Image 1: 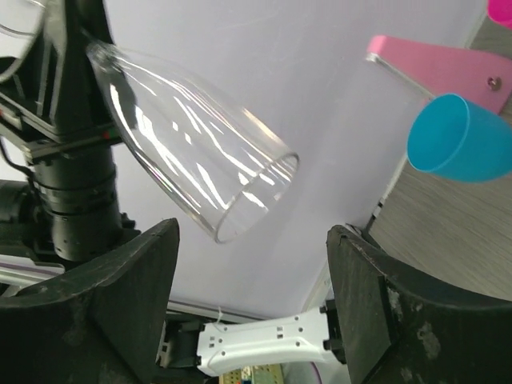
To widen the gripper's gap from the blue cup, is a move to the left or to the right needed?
Left.
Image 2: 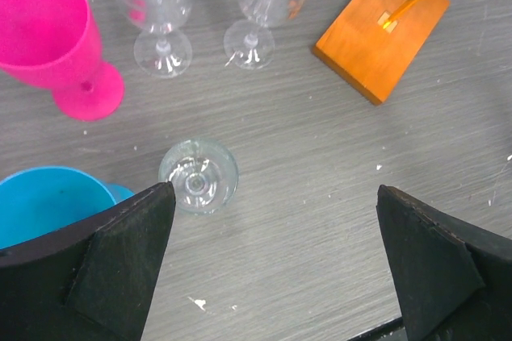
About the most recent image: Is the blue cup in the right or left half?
Left.
